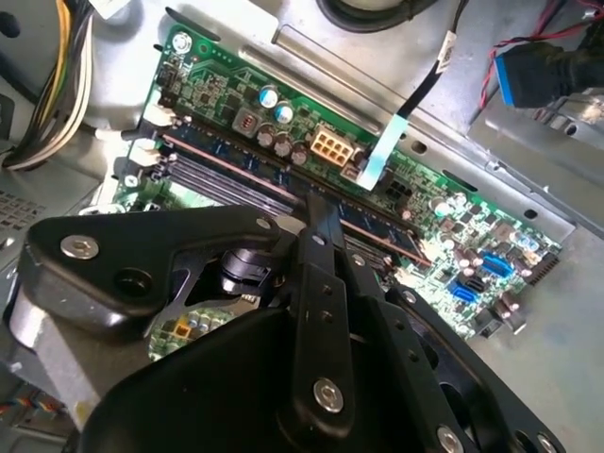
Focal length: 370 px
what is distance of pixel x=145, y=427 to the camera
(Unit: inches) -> about 2.0 inches
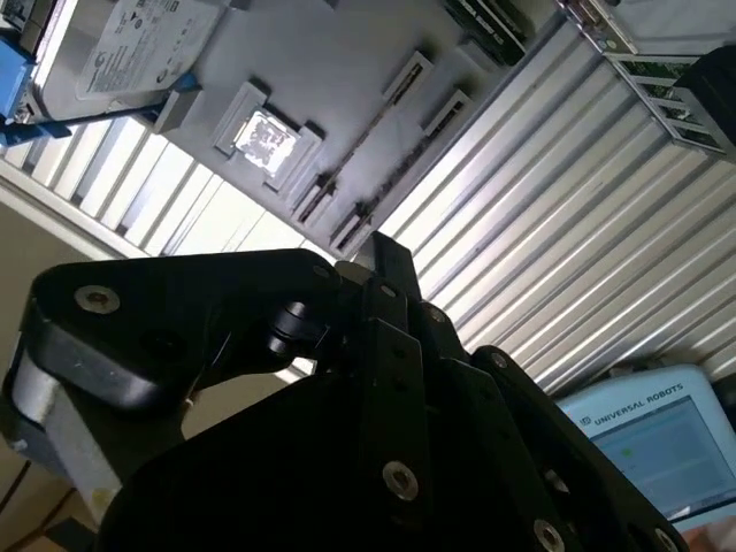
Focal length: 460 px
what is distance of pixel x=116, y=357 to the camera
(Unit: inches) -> about 2.6 inches
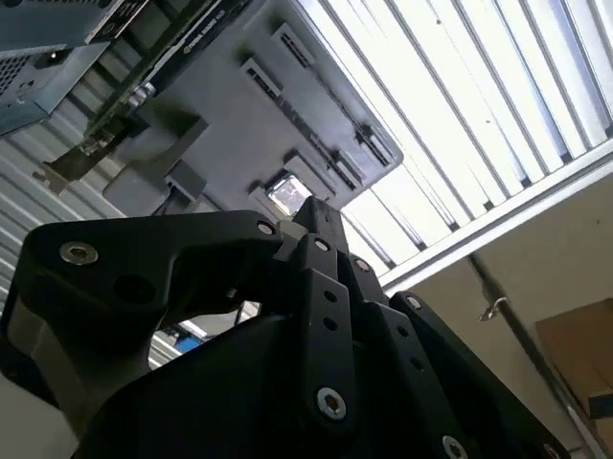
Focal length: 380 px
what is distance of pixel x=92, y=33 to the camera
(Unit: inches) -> about 10.0 inches
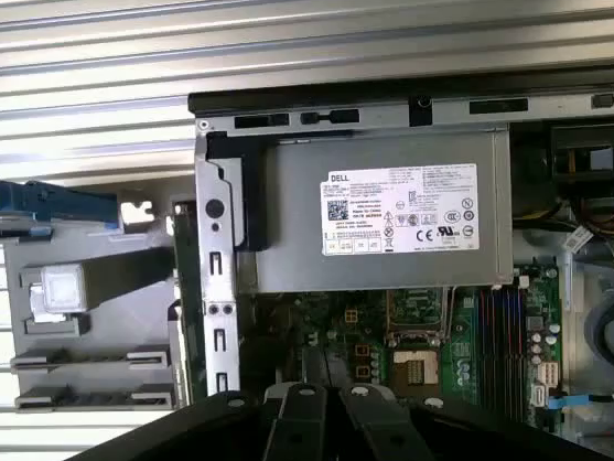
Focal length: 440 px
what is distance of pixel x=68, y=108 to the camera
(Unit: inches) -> about 15.4 inches
